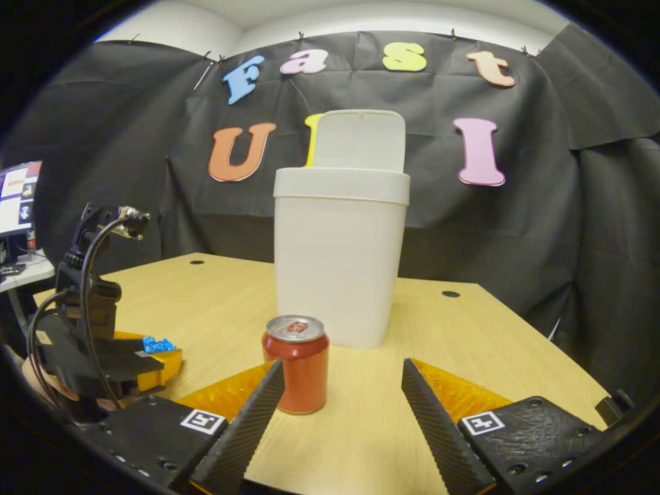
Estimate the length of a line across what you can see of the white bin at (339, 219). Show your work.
True size ≈ 18.1 cm
Edge pixels: (274, 252), (398, 260)
Size in the image = √((398 − 274)² + (260 − 252)²) = 124 px
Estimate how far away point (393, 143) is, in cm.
45.2
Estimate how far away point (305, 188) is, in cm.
32.4
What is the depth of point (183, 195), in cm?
89.0
